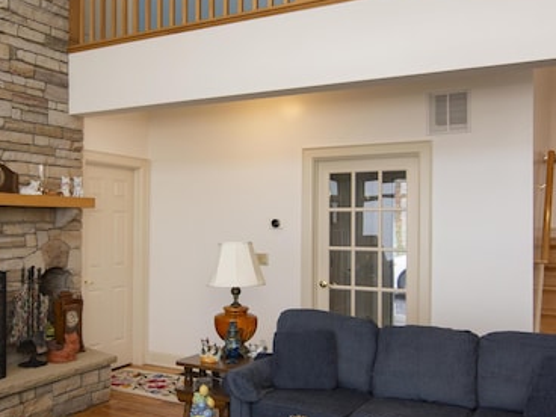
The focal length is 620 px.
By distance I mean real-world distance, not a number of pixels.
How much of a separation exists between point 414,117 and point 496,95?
1.97 feet

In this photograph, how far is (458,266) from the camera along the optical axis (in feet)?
15.9

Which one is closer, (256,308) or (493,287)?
(493,287)

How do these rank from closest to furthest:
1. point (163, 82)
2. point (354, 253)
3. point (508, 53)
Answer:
point (508, 53)
point (163, 82)
point (354, 253)

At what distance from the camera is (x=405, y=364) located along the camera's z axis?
357 centimetres

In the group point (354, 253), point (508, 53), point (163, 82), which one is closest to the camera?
point (508, 53)

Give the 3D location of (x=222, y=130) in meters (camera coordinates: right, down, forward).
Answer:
(-0.52, -0.73, 5.82)

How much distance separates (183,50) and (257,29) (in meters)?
0.58

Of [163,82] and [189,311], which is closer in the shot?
[163,82]

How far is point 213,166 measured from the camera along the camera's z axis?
585cm

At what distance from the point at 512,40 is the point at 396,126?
5.62 feet

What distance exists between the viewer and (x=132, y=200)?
6.03 m

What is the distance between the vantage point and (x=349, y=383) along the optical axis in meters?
3.66

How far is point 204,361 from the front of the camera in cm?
365

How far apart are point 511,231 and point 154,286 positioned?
129 inches

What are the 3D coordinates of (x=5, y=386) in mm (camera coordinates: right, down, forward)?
(-1758, 1148, 3798)

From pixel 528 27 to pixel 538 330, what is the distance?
2713 millimetres

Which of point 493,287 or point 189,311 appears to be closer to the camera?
point 493,287

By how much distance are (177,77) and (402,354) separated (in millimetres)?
2356

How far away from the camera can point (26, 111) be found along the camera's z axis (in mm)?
4554

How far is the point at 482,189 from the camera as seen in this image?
189 inches

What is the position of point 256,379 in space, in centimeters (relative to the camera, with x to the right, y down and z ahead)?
(-13, 98, 352)

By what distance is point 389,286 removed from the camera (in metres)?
5.19
